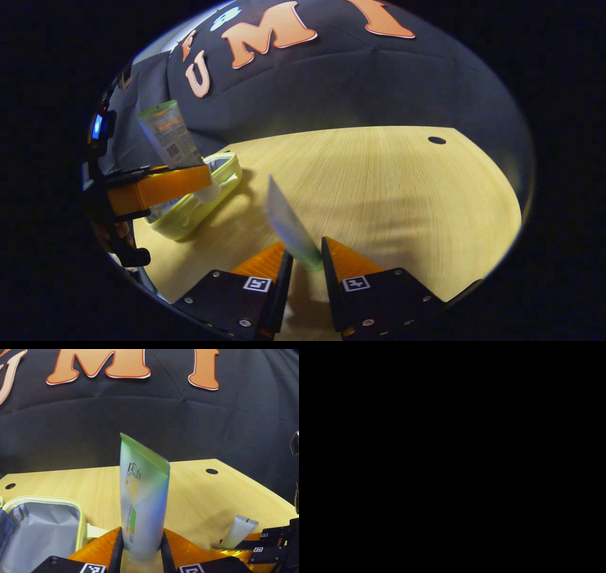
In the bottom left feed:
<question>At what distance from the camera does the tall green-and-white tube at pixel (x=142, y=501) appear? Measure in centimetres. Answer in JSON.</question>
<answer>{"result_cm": 8.5}</answer>
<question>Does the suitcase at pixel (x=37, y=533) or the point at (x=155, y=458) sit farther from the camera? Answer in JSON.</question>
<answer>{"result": "suitcase at pixel (x=37, y=533)"}</answer>
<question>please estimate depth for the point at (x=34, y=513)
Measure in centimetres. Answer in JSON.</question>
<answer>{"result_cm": 22.9}</answer>
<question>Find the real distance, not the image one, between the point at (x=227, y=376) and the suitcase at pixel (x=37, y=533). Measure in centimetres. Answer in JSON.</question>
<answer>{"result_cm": 91.1}</answer>
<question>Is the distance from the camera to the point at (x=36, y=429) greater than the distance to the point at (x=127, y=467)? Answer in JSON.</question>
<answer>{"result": true}</answer>
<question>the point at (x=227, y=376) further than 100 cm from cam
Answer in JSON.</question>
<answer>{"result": false}</answer>
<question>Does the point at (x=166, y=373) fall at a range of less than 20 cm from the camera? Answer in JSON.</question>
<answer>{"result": false}</answer>
